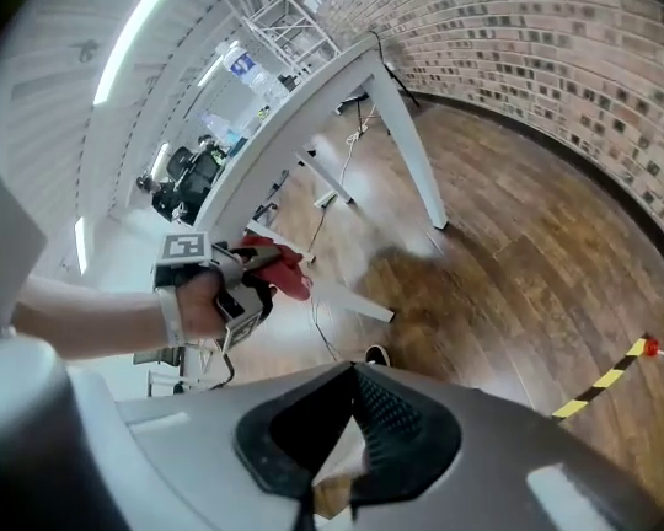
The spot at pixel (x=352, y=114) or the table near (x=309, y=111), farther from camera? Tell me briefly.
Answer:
Farther: the spot at pixel (x=352, y=114)
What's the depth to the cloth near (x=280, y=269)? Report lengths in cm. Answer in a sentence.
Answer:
Its depth is about 31.8 cm.
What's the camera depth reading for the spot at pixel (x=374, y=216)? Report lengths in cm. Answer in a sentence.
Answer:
I'd say 109.3 cm.
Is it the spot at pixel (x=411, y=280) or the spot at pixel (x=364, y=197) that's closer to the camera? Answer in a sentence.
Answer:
The spot at pixel (x=411, y=280) is closer to the camera.
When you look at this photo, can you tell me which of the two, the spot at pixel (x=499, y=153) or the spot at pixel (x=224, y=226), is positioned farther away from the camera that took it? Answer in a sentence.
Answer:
The more distant is the spot at pixel (x=499, y=153).
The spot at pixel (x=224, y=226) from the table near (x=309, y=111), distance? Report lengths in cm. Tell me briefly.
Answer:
~25.1 cm
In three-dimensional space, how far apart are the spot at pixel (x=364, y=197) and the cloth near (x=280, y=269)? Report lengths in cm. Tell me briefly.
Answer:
Roughly 107.5 cm.
